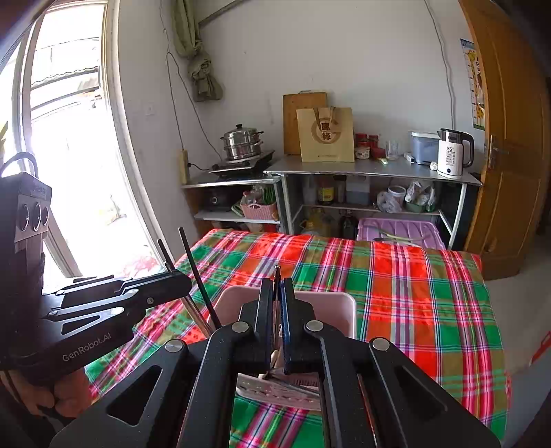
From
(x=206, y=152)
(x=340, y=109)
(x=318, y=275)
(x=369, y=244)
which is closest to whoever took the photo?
(x=318, y=275)

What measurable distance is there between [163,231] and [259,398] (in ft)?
4.31

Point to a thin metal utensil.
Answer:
[276, 276]

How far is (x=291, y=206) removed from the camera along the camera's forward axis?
4.118ft

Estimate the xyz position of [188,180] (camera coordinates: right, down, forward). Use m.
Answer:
(-0.599, -0.354, 1.381)

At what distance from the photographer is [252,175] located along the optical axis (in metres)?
1.19

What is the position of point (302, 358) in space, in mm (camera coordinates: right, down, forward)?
(10, 47, 67)

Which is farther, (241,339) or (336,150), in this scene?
(336,150)

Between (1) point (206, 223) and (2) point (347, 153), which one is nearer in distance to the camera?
(2) point (347, 153)

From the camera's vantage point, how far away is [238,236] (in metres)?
0.61

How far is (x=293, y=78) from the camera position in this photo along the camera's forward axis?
3.863 feet

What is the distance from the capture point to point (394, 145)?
1088 mm

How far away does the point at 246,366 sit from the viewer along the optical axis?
65 millimetres

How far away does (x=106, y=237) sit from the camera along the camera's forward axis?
2528mm

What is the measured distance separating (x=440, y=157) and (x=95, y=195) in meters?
4.32

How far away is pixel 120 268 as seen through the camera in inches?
69.88

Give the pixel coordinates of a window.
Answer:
(69, 155)

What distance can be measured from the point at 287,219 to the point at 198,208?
2.344 feet

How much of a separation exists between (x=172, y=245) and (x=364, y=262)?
4.324ft
